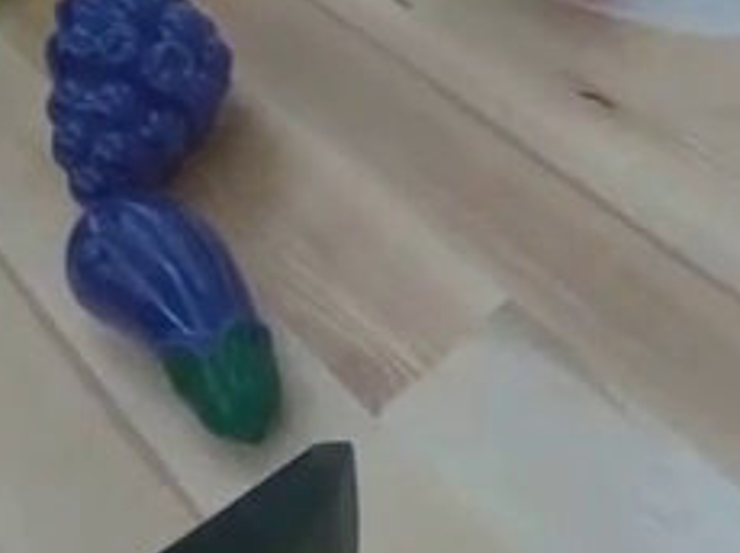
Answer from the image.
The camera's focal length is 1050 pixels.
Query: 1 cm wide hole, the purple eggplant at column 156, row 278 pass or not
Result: no
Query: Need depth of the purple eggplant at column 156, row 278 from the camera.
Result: 245 mm
